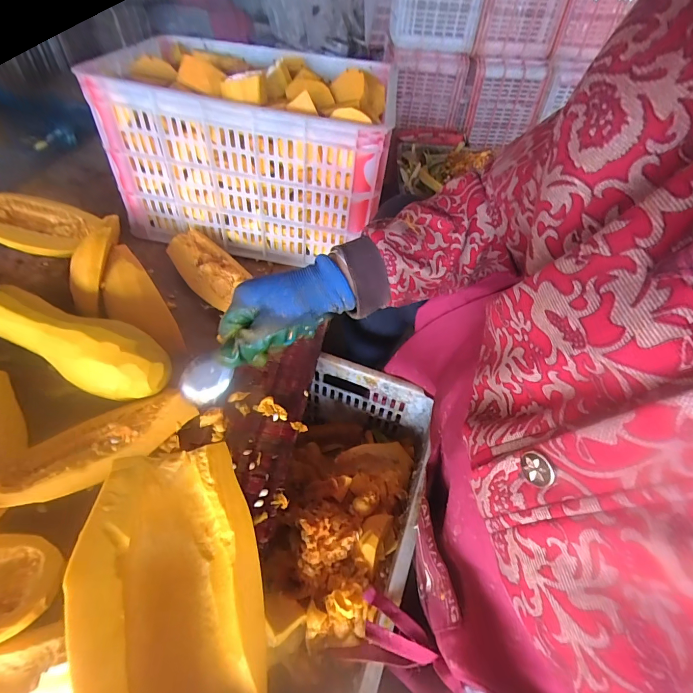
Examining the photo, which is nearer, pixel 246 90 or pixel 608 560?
pixel 608 560

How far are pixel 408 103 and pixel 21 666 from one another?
176.8 cm

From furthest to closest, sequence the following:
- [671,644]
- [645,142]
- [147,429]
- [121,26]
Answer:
[121,26]
[147,429]
[645,142]
[671,644]

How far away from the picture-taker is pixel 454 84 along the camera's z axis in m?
1.463

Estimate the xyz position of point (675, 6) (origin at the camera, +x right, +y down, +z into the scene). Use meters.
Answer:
(0.127, -0.132, 0.146)

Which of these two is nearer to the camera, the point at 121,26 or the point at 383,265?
the point at 383,265

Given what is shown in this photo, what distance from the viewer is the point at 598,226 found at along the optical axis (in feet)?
0.606

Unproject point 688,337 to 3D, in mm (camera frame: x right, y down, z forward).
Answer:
(118, -3, 131)

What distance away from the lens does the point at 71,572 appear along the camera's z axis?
0.241 m

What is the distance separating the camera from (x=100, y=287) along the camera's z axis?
0.586 m

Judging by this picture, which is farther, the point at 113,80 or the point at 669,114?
the point at 113,80

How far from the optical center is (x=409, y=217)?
362 mm

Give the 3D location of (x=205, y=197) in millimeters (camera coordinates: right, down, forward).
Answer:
(-261, -276, 699)

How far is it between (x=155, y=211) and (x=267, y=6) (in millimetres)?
2017

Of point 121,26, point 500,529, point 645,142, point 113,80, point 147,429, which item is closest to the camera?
point 645,142

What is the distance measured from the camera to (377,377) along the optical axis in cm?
63.6

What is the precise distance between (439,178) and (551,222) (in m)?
1.084

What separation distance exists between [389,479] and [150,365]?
0.379 metres

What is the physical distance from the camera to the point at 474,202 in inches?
13.76

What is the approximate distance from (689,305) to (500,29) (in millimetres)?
1689

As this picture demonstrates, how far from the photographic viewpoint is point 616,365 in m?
0.148

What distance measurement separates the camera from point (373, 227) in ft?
1.197

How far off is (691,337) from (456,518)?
9.40 inches
